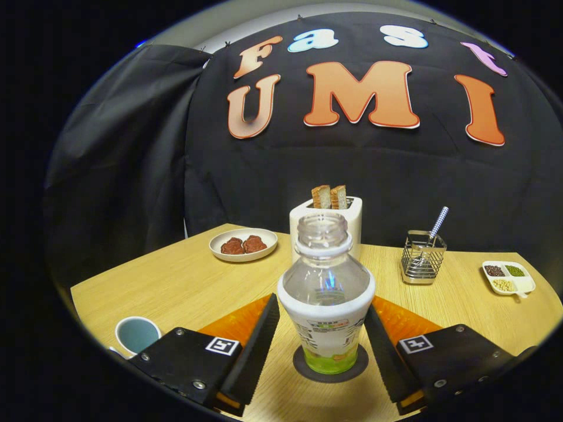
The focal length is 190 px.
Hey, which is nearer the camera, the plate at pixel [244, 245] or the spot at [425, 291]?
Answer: spot at [425, 291]
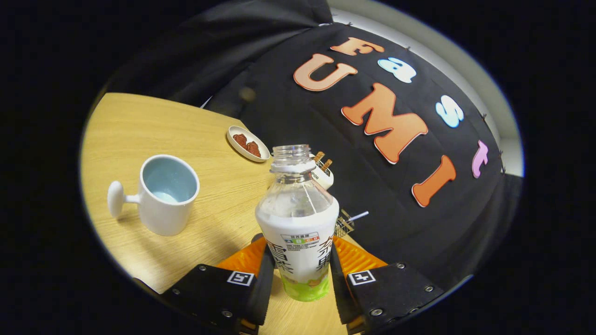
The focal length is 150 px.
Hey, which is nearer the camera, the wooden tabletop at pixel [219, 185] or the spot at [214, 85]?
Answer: wooden tabletop at pixel [219, 185]
